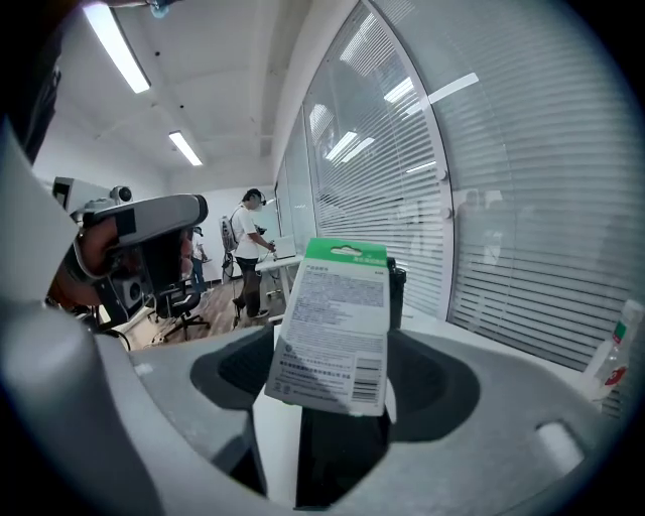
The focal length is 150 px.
Question: Which has the lower depth value, the package located at (332, 324) or the spot at (417, 298)?
Answer: That's the package located at (332, 324).

Question: Answer this for the image: the spot at (295, 225) closer to the camera than the spot at (242, 184)? (yes/no)
Answer: Yes.

Question: Judging from the image, how far is the package located at (332, 324) from the spot at (408, 258)?
Answer: Roughly 55.3 cm.

Question: Please tell me the depth of the spot at (408, 258) as seen from the camera.
Answer: Maybe 54.0 cm.

Question: Give me the range from the camera to the spot at (383, 190).
Answer: The camera is 59.6 cm from the spot at (383, 190).

